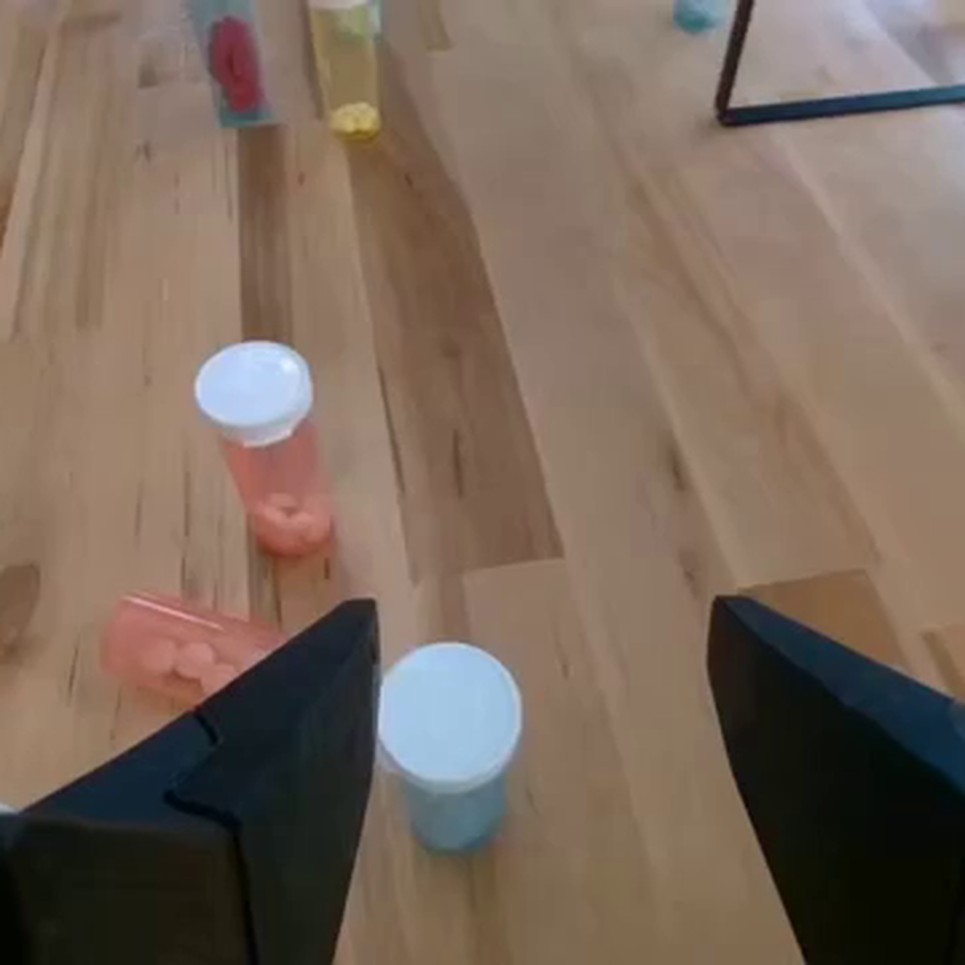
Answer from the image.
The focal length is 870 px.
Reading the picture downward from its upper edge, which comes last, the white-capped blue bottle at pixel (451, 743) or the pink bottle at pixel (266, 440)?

the white-capped blue bottle

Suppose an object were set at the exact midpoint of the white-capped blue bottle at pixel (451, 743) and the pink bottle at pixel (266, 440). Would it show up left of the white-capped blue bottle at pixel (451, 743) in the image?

yes

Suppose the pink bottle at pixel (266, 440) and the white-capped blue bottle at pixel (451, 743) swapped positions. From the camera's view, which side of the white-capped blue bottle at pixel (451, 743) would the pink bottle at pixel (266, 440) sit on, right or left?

right

